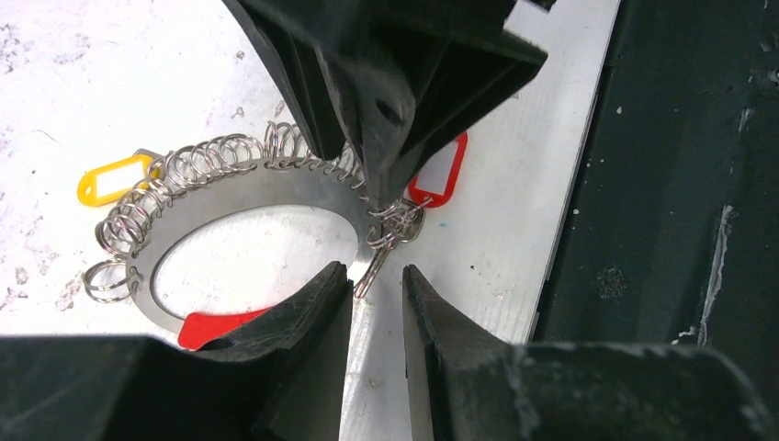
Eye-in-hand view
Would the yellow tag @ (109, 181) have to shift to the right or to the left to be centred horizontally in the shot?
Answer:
right
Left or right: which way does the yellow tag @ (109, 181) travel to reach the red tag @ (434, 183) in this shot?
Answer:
right
